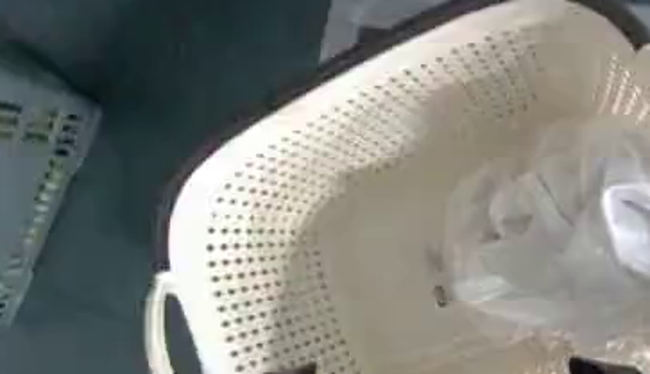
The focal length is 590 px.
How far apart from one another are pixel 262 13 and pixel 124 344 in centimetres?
43.6

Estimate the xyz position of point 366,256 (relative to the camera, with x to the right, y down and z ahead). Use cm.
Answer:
(4.2, 6.9, 58.6)

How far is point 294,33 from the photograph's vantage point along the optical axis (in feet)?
2.297

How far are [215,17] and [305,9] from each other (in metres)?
0.118

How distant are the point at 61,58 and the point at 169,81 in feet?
0.571

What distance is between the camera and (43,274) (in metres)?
0.829

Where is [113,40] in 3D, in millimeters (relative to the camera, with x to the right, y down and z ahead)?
(-259, -182, 812)

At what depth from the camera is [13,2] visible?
0.893 meters

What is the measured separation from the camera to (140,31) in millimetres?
795

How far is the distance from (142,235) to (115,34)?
0.256 m

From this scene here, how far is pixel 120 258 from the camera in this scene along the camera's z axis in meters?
0.780

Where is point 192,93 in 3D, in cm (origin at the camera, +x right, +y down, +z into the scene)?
(-15.4, -11.0, 75.4)

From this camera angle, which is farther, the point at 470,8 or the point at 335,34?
the point at 335,34

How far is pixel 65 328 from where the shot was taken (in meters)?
0.810

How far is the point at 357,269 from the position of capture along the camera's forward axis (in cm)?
58.6

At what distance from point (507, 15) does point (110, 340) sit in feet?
2.085

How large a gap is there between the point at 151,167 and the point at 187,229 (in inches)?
12.86

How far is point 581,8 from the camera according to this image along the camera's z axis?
338mm

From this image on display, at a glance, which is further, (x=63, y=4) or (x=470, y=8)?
(x=63, y=4)

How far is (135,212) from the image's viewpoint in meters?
0.778
